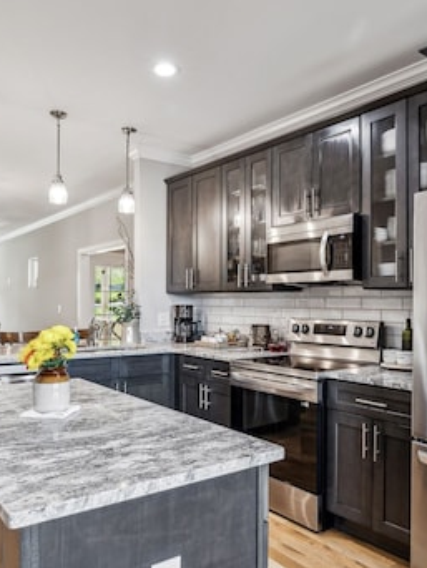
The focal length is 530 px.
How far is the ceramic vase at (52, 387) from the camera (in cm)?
177.3
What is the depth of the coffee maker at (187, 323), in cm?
484.8
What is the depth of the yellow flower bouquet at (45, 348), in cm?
171.8
